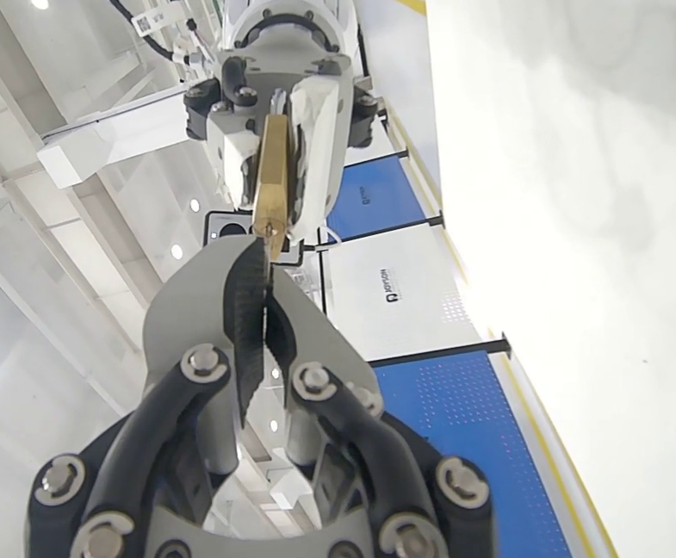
Question: is the padlock @ (270, 174) nearer to camera compared to the surface at (372, 233)
Yes or no?
Answer: Yes

Question: What's the z-distance of the surface at (102, 361) from the camera? I need it in feet. Roughly is fine. Just the number.
Answer: 12

Question: Can you tell how far the surface at (624, 437) is from the camera? I need it in feet. Roughly is fine. Just the number.
Answer: 1

Question: How far is the surface at (383, 228) beyond the surface at (351, 316) as seen from the camera? I need it in feet. Roughly is fine. Just the number.
Answer: 2

Question: How far is the surface at (121, 284) from where the picture was taken? I need it in feet. Roughly is fine. Just the number.
Answer: 12

Question: The surface at (624, 437) to the padlock @ (270, 174), how far? I need it in feet. Roughly is fine. Just the number.
Answer: 1

